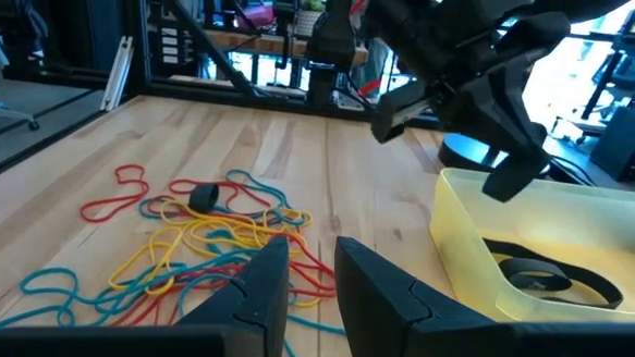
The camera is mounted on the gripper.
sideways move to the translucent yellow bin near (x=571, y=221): Right 0.302 metres
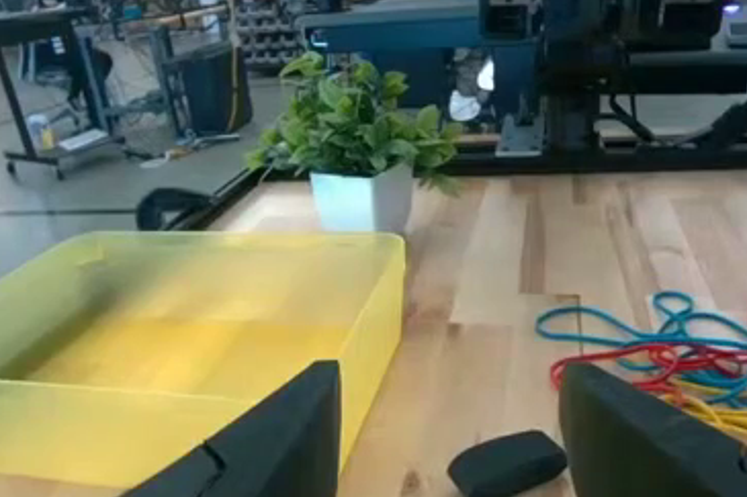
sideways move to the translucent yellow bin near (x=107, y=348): Left 0.196 metres
